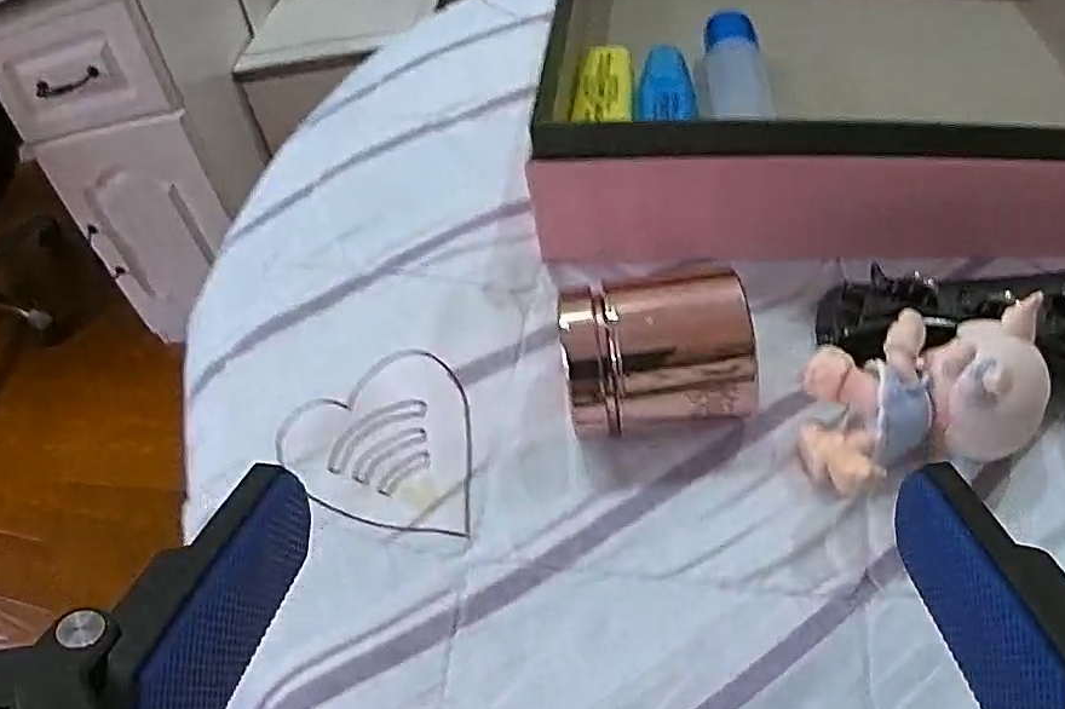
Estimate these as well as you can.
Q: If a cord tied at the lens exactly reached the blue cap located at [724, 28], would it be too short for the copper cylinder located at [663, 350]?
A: no
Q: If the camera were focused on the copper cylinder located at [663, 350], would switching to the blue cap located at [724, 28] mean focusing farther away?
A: yes
